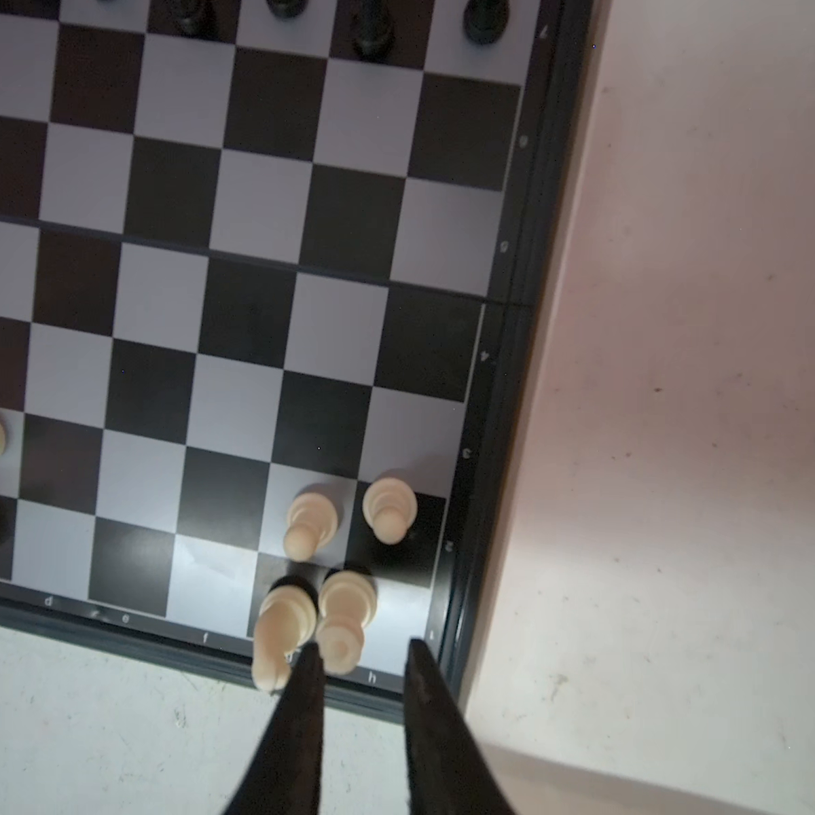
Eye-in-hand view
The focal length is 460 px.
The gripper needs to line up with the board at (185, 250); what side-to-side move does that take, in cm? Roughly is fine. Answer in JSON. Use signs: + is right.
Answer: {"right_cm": -5}
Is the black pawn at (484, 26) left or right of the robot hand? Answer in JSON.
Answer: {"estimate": "right"}
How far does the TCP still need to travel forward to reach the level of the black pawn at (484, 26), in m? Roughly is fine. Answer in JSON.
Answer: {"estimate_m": 0.09}
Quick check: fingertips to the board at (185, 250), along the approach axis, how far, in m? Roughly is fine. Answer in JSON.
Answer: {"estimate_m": 0.08}
